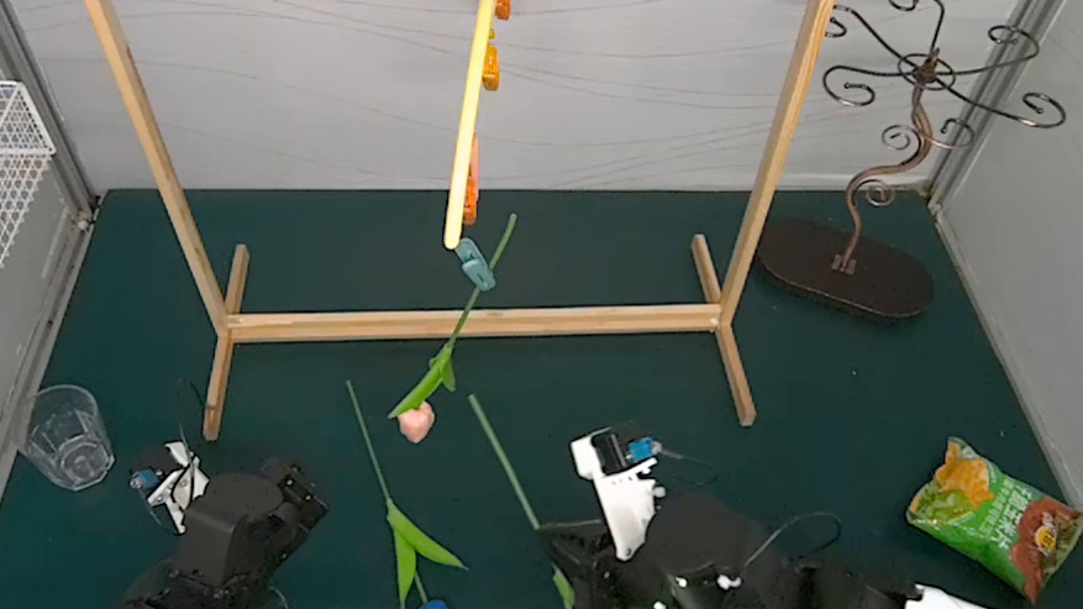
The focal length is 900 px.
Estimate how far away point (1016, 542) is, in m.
0.879
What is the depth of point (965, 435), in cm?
98.7
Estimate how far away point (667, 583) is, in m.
0.580
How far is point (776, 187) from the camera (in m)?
0.899
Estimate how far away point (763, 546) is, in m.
0.554
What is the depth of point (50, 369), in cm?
105.9
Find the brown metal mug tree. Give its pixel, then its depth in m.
(804, 258), 1.145 m
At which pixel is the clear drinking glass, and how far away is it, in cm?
(68, 440), 98.8 cm
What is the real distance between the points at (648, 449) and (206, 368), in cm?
57.8
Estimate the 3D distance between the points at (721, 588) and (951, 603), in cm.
13.8
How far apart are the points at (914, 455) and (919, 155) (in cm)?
32.3
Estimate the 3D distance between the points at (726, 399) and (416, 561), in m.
0.404
